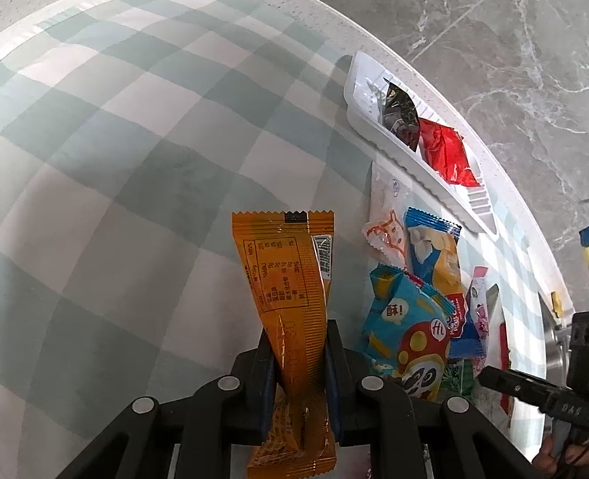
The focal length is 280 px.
- The point at (114, 130) — depth?
- I'd estimate 129 millimetres.
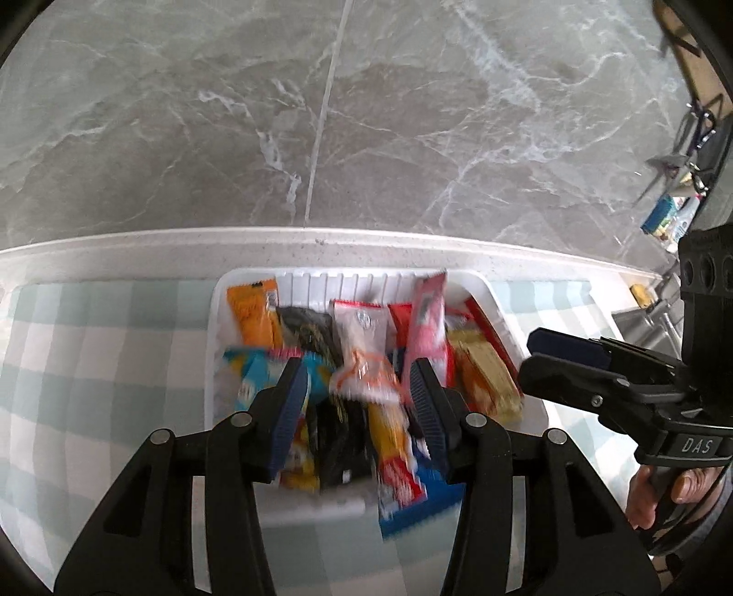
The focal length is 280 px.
- The point at (251, 114) — depth?
- I'd estimate 151 millimetres.
